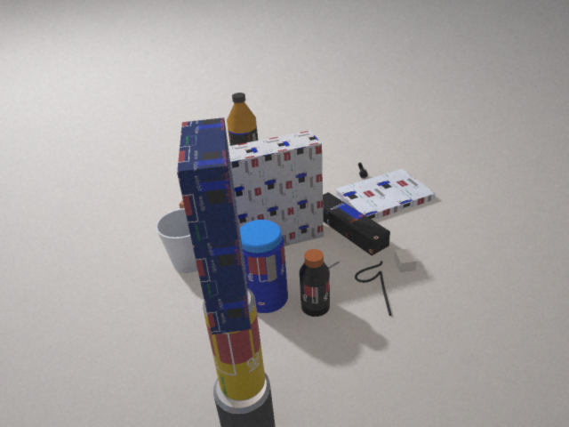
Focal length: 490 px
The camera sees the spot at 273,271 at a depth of 77 centimeters.
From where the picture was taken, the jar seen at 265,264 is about 75 centimeters away.
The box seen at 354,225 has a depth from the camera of 94 centimeters.
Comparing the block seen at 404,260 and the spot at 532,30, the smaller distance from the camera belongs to the block seen at 404,260.
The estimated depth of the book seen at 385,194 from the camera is 106 centimeters.
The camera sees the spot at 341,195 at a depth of 107 centimeters.
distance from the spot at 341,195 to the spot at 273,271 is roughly 36 centimeters
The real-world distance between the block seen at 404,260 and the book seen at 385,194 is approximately 22 centimeters.
